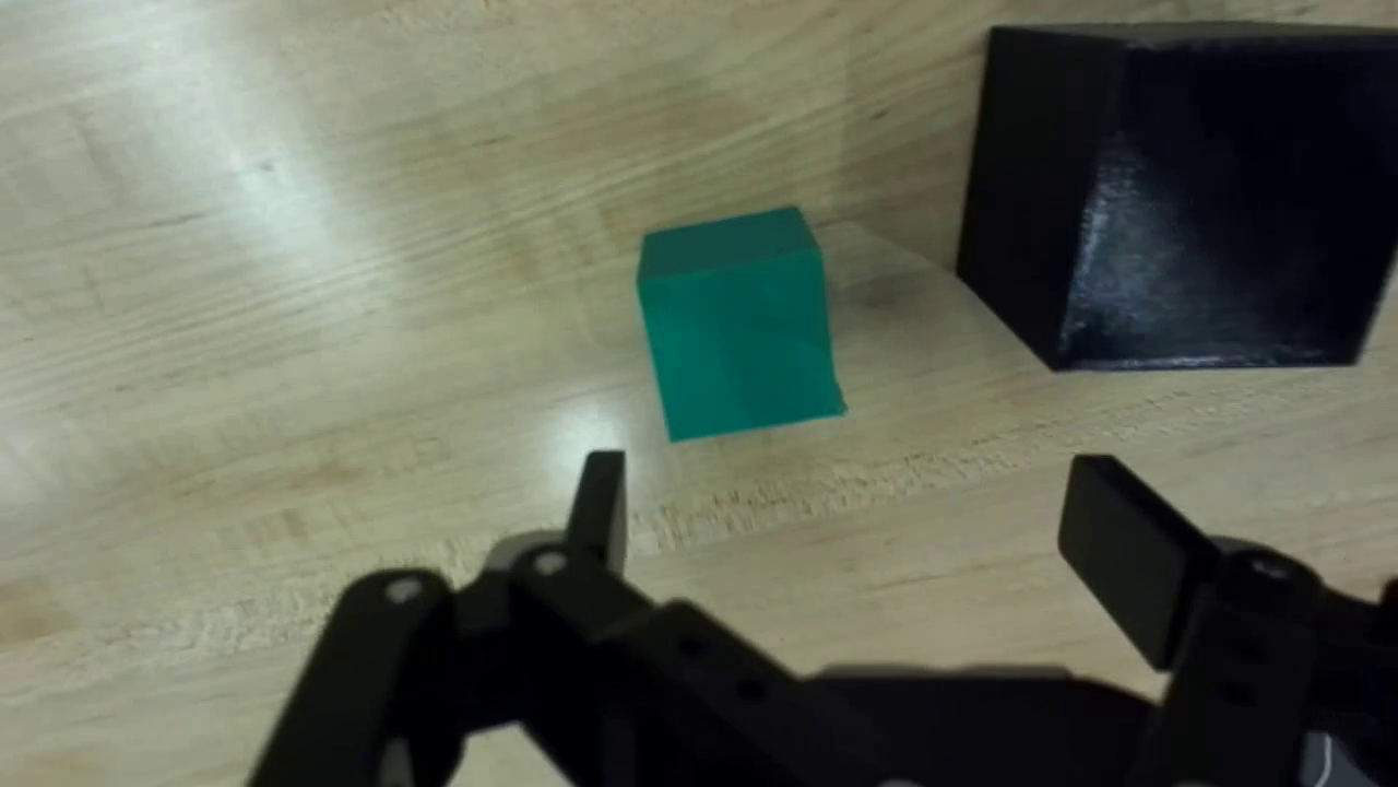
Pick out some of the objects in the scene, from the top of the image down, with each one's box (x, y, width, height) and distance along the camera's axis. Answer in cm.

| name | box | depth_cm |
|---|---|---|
| black box | [958, 23, 440, 346] | 15.3 |
| green cube | [638, 208, 207, 233] | 19.1 |

